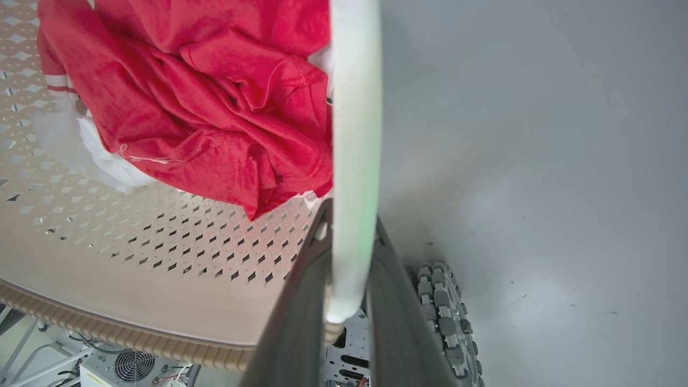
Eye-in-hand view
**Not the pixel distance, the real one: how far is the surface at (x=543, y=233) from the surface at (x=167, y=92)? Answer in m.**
0.521 meters

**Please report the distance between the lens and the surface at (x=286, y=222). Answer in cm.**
22.5 centimeters

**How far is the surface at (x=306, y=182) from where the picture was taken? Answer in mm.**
211 millimeters

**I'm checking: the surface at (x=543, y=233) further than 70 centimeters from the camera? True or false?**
false

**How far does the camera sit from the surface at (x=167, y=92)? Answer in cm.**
16.9 centimeters

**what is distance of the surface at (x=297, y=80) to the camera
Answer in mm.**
174 millimeters

